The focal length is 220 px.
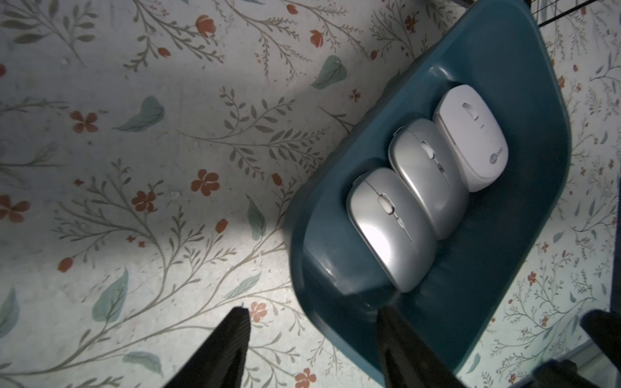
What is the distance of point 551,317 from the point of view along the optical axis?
319 millimetres

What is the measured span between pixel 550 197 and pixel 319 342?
21.7 centimetres

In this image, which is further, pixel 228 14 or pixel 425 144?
pixel 425 144

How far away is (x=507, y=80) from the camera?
19.2 centimetres

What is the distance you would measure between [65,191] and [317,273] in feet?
0.532

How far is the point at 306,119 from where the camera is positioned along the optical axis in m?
0.166

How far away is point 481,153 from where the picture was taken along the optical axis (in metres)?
0.194

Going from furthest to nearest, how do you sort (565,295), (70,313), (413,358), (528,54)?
(565,295) > (528,54) > (70,313) > (413,358)

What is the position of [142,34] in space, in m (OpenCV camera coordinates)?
(-0.098, -0.087, 0.127)

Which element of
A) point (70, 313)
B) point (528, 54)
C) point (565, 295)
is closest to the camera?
point (70, 313)

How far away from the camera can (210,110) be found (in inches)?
5.60

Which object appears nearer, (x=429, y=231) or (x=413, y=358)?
(x=413, y=358)

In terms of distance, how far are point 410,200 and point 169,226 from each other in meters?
0.176

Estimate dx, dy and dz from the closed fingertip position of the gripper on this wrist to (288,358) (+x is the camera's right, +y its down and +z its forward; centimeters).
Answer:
(-1.7, 7.3, 7.8)

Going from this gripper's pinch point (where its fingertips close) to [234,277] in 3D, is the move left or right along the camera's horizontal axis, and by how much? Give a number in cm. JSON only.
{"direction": "left", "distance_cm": 5.3}

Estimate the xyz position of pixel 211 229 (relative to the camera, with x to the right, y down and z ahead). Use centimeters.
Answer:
(-6.6, 2.3, 14.7)

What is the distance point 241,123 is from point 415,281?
0.604 feet

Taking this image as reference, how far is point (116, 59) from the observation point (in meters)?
0.124

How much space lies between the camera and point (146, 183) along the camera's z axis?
0.132 metres

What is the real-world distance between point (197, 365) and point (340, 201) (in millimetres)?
134

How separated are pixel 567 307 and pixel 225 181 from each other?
52.2cm

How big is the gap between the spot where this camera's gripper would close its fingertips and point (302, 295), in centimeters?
1.1

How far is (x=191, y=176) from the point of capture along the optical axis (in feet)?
0.462

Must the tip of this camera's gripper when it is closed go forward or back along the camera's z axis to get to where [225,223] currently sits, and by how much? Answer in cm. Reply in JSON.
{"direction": "forward", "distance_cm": 5.5}

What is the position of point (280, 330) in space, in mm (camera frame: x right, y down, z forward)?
(-22, 100, 169)

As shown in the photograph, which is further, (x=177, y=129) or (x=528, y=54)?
(x=528, y=54)

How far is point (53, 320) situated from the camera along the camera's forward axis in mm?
121
